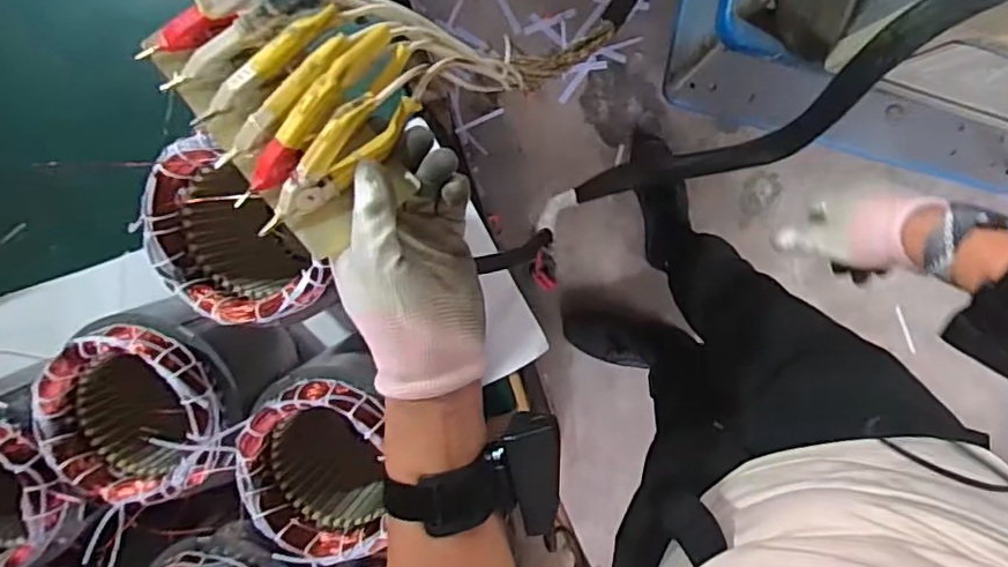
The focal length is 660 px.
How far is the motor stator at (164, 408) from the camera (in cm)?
56.4
